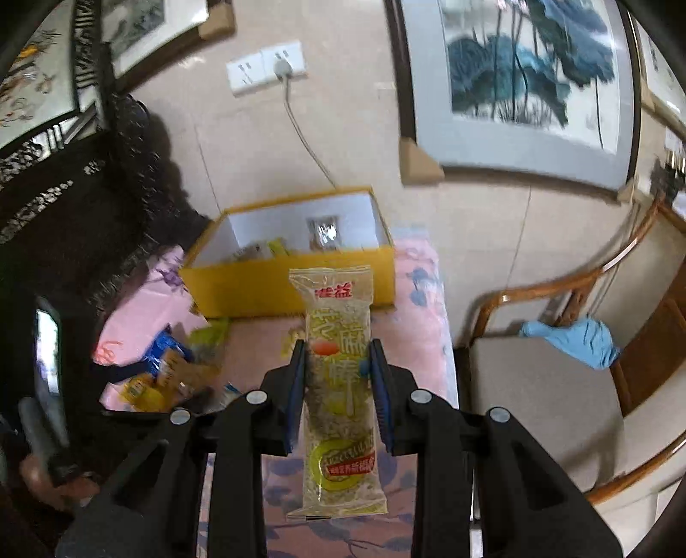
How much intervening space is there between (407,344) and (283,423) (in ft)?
0.99

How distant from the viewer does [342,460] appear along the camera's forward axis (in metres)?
0.10

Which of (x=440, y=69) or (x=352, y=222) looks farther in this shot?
(x=352, y=222)

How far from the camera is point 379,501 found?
9.0cm

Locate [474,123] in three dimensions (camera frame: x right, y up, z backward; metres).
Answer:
(0.259, 0.302, -0.396)

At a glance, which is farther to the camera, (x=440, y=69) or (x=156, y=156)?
(x=156, y=156)

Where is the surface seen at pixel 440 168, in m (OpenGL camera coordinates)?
(0.194, 0.214, -0.451)

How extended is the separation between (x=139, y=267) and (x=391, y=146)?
67.3cm

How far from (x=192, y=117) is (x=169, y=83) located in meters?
0.13

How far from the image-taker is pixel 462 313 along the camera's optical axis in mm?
760

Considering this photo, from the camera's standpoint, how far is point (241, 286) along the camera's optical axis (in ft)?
1.20

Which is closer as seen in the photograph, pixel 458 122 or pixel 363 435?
pixel 363 435

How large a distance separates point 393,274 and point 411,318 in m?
0.08

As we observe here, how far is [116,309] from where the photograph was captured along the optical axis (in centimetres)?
46.6

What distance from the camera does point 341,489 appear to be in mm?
91

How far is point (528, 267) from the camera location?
0.61m

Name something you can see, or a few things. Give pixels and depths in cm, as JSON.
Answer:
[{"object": "long sesame-bar packet", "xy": [339, 386], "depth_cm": 10.9}]

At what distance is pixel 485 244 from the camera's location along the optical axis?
1.957 ft
